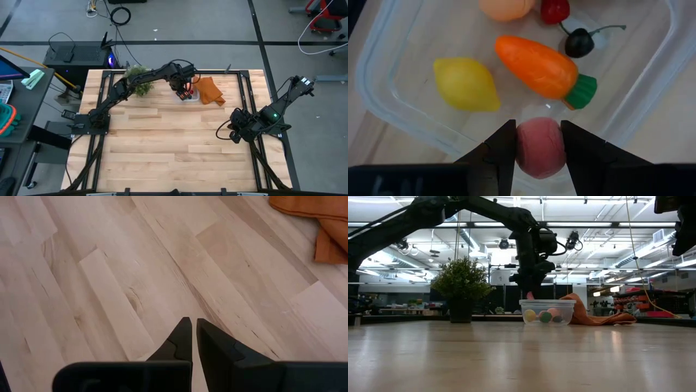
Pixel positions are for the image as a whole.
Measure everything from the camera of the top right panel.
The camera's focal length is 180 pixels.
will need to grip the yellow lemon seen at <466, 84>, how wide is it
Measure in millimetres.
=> Best guess: 43 millimetres.
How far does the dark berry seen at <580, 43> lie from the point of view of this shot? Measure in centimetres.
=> 14.1 centimetres, roughly.
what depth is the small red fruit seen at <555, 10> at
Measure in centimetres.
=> Roughly 13.9 centimetres.
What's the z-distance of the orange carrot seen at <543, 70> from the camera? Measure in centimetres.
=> It's about 12.5 centimetres away.
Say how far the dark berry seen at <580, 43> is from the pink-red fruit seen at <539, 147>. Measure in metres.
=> It's about 0.094 metres.
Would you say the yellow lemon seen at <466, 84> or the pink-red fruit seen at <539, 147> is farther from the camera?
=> The yellow lemon is more distant.
